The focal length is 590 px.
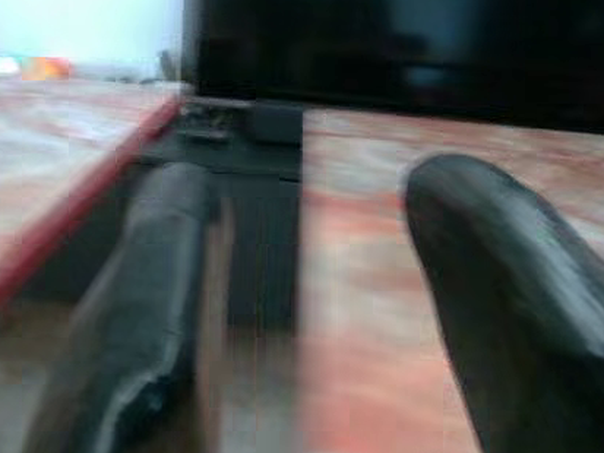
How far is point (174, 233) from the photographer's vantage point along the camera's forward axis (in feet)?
0.233

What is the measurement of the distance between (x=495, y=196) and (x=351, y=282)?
287 millimetres

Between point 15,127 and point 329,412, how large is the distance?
0.577 m

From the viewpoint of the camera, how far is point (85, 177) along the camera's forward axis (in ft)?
1.669

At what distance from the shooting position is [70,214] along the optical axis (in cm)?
46.0

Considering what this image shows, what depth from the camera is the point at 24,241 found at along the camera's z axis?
37.7 cm

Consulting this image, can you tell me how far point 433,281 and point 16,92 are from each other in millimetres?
924

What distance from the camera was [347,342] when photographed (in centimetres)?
30.1

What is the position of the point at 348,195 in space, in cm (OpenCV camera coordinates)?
(4.2, -2.9, 54.5)

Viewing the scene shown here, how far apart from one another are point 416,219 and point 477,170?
0.52 inches

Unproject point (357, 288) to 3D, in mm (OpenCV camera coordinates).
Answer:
(32, 38, 358)

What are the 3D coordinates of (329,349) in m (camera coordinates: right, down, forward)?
(0.013, 0.061, 0.292)

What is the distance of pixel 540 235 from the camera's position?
0.073 metres

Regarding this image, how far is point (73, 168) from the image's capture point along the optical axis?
523mm

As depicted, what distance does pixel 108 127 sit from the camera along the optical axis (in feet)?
2.285

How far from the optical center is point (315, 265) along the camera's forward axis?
1.270ft
